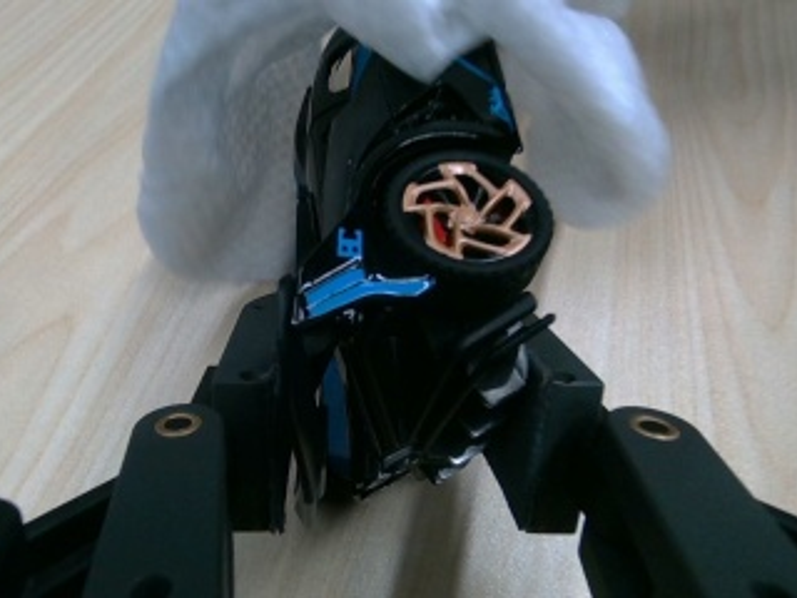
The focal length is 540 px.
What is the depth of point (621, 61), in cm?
7.0
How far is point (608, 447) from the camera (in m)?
0.07
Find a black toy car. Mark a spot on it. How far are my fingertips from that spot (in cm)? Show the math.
Where the fingertips would meet: pixel (379, 335), depth ≈ 11.4 cm
Black toy car: pixel (427, 220), depth ≈ 6.2 cm
Forward = object depth − fingertip depth = 6.2 − 11.4 = -5.2 cm
Right of the fingertips ≈ 0.1 cm
Down from the fingertips ≈ -1.6 cm
Straight-line distance = √(forward² + right² + down²) = √((-5.2)² + 0.1² + (-1.6)²) = 5.4 cm
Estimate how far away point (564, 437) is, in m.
0.07
